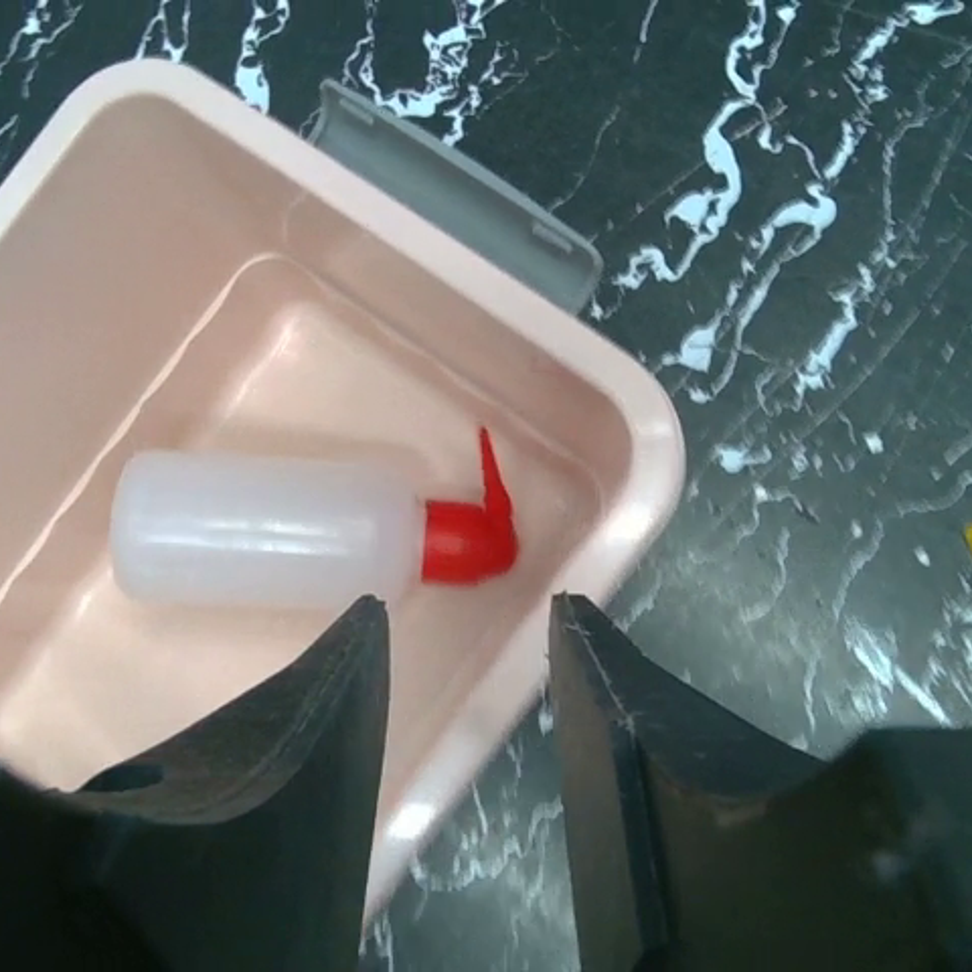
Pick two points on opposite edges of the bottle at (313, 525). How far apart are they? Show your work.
Physical size ≈ 15.3 cm
Edge pixels: (113, 539), (511, 512)
Size in pixels = √((511 − 113)² + (539 − 512)²) = 399 px
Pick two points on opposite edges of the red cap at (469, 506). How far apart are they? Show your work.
Physical size ≈ 3.4 cm
Edge pixels: (426, 506), (511, 506)
Size in pixels = 511 − 426 = 85 px
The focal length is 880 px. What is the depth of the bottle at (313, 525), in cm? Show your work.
Depth = focal length × physical size / size in pixels = 880 × 15.3 / 399 = 33.7 cm
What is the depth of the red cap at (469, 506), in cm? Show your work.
Depth = focal length × physical size / size in pixels = 880 × 3.4 / 85 = 35.2 cm
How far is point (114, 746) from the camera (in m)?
0.38
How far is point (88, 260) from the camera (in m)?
0.29
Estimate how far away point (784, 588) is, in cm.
35.1
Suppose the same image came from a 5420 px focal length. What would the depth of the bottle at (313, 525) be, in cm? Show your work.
Depth = focal length × physical size / size in pixels = 5420 × 15.3 / 399 = 207.8 cm
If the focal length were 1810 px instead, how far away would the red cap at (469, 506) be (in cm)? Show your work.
Depth = focal length × physical size / size in pixels = 1810 × 3.4 / 85 = 72.4 cm
